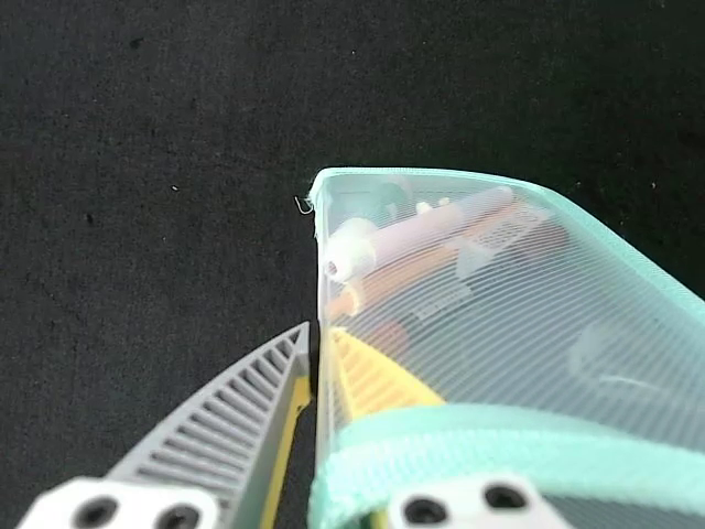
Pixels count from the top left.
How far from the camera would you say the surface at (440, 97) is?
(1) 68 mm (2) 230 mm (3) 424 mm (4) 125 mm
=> 2
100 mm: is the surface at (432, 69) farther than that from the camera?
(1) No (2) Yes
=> 2
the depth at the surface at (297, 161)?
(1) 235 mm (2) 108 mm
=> 1
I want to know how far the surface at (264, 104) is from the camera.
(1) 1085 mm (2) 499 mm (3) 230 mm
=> 3
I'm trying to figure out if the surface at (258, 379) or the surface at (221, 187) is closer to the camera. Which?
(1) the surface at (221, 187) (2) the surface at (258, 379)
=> 2
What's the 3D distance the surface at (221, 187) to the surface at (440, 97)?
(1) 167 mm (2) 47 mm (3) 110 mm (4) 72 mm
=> 3
